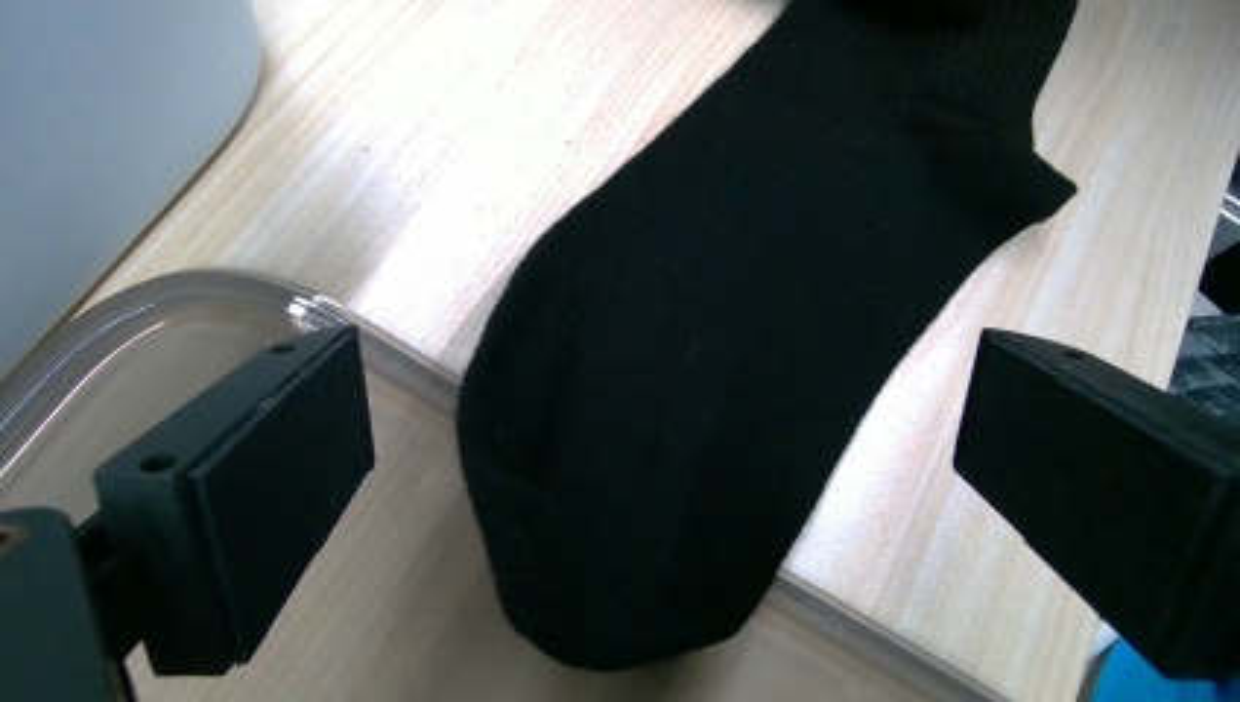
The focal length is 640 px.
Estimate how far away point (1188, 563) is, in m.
0.06
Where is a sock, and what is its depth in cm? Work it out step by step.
Location: (720, 299)
Edges: (614, 178), (882, 382)
Size in pixels = √((882 - 614)² + (382 - 178)²) = 337 px
Physical size ≈ 8.0 cm
Distance from the camera = focal length × physical size / size in pixels = 640 × 8.0 / 337 = 15.2 cm
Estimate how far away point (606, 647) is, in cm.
12.5
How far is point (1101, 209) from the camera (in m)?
0.18
